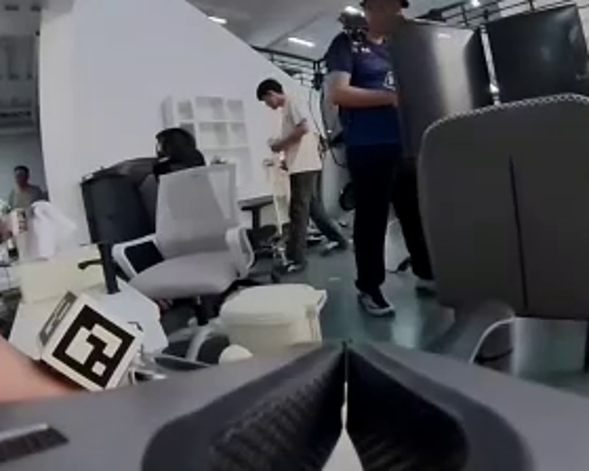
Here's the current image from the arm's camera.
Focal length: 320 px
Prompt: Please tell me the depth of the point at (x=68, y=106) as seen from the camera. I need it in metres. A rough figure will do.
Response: around 2.1m

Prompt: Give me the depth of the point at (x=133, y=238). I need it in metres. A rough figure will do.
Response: around 2.1m

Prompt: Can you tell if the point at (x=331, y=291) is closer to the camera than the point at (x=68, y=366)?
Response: no

